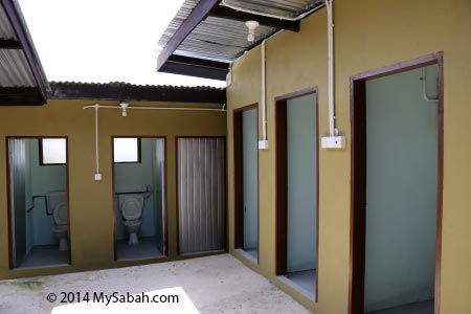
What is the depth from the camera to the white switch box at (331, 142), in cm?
319.5
